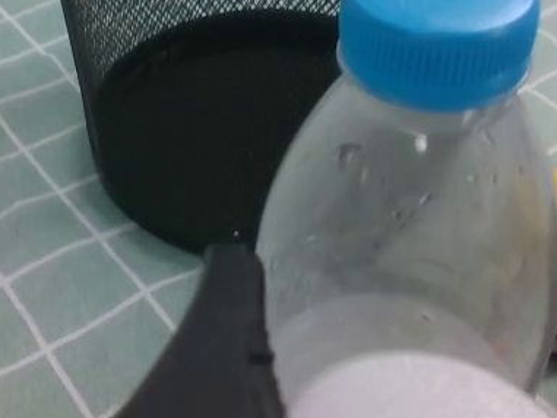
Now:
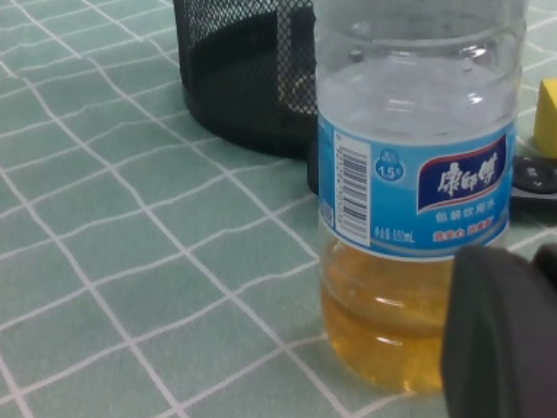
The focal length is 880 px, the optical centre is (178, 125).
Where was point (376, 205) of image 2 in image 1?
out of view
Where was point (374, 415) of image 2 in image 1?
out of view
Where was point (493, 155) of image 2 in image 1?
out of view
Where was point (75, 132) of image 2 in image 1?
out of view
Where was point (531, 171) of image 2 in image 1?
hidden
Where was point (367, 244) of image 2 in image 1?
out of view
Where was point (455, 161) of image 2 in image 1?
out of view
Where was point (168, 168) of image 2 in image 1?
[74, 278]
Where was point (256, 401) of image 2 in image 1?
out of view
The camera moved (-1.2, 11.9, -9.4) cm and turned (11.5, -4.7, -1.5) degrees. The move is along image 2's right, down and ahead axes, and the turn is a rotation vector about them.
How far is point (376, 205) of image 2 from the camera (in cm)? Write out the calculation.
Same point in image 1: out of view, so can't triangulate
Estimated depth ≈ 28.2 cm
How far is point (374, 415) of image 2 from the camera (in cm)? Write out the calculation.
Same point in image 1: out of view, so can't triangulate
Estimated depth ≈ 31.0 cm
